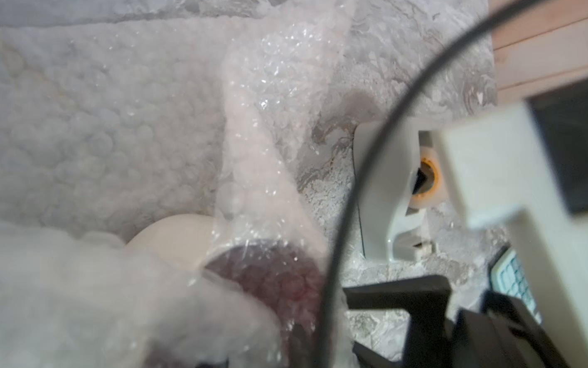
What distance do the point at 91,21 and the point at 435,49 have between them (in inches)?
14.04

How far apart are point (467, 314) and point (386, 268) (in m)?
0.16

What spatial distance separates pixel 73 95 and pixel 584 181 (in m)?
0.18

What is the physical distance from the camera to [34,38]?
0.12m

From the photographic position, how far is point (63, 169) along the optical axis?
122mm

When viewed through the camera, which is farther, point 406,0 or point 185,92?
point 406,0

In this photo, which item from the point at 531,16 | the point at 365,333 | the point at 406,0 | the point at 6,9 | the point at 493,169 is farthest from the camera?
the point at 531,16

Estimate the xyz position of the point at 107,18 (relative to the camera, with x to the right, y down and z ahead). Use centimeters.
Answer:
(-9.9, -8.2, 13.5)

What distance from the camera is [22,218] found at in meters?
0.11

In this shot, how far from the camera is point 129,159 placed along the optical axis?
14.1 cm

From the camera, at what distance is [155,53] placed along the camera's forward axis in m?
0.15

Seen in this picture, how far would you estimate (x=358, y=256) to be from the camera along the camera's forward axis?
259 millimetres

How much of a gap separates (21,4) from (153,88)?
64 millimetres

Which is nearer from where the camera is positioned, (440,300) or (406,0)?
(440,300)

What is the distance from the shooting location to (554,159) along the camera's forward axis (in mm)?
70

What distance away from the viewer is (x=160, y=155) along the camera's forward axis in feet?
0.50

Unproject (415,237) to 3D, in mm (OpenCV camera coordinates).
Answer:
(103, 43, 258)

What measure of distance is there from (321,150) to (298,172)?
3.0 centimetres

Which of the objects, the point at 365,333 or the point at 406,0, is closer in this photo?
the point at 365,333

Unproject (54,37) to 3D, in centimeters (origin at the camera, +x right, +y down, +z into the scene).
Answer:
(-11.6, -6.7, 12.0)

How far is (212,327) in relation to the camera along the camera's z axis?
0.259 ft

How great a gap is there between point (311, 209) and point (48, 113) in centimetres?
17.4

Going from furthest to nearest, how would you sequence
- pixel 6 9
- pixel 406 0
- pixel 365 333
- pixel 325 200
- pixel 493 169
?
pixel 406 0 → pixel 365 333 → pixel 325 200 → pixel 6 9 → pixel 493 169
